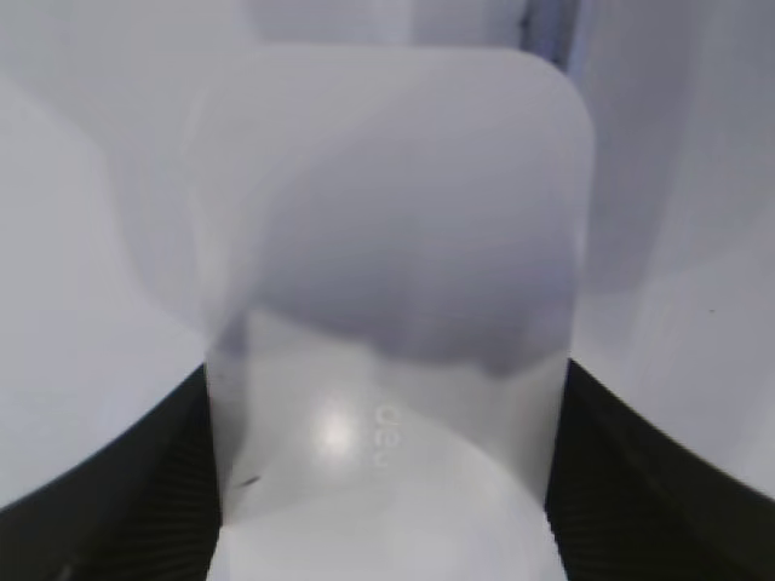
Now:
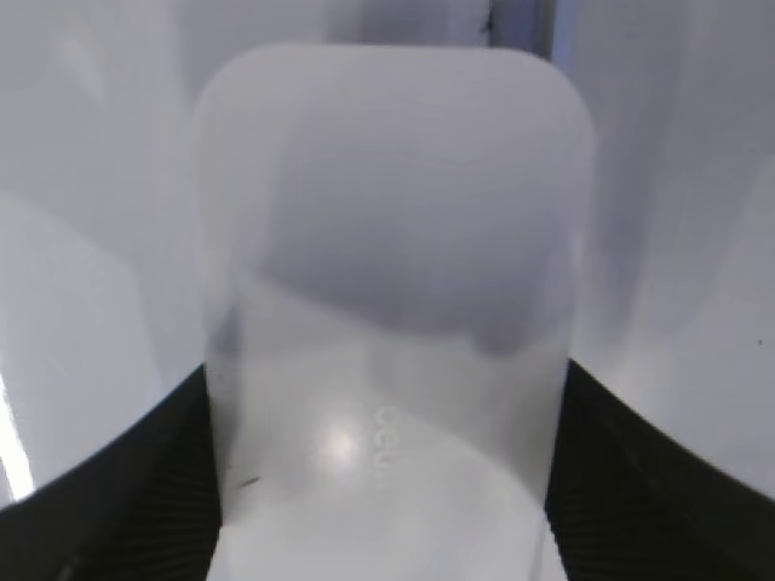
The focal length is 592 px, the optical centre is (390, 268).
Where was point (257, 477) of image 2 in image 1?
moved
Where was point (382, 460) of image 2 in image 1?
moved
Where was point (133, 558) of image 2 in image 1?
on the gripper
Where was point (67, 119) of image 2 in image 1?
[162, 75]
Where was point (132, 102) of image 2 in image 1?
[219, 65]
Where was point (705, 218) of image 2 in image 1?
[680, 203]
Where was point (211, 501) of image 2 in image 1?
on the gripper
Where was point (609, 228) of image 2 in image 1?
[602, 206]
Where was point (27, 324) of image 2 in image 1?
[101, 253]
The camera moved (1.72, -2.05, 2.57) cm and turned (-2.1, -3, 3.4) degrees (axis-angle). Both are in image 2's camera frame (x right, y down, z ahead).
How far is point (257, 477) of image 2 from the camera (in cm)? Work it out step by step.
Same point in image 1: it moved, so can't triangulate
Depth by eye ~ 10.9 cm
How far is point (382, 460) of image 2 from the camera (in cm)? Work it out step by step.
Same point in image 1: it moved, so can't triangulate
Depth by eye ~ 10.9 cm
